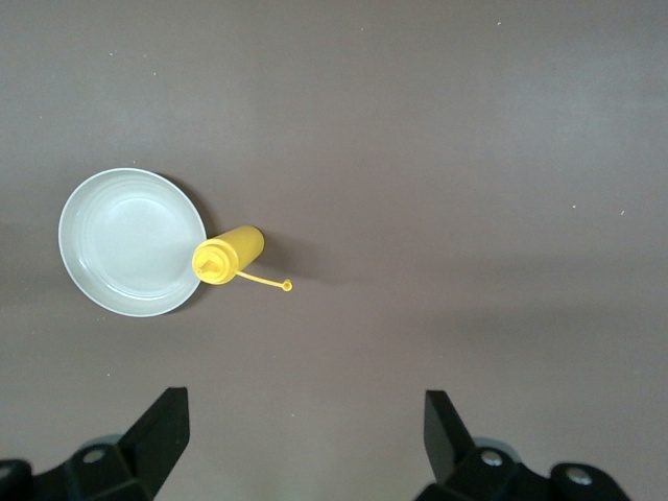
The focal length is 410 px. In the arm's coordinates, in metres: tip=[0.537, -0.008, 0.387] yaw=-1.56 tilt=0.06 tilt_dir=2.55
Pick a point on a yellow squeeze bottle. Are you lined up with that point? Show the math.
Yellow squeeze bottle: at (221, 258)
Where the gripper would land: (334, 250)
Gap right in the picture ≈ -0.107 m
Gap up in the picture ≈ 0.017 m
Picture right, in the arm's axes = (cos(yaw), sin(yaw)) = (cos(-1.56), sin(-1.56)) = (0.011, -1.000)
Picture up, in the arm's axes = (-sin(yaw), cos(yaw)) = (1.000, 0.011)
Move = gap right × picture right + gap up × picture up = -0.107 × (0.011, -1.000) + 0.017 × (1.000, 0.011) = (0.016, 0.107) m
Target = tip + move = (0.537, -0.008) + (0.016, 0.107) = (0.553, 0.099) m
Length of the move = √(0.016² + 0.107²) = 0.108 m
Lined up (within 0.02 m)? 0.108 ≥ 0.02, so no
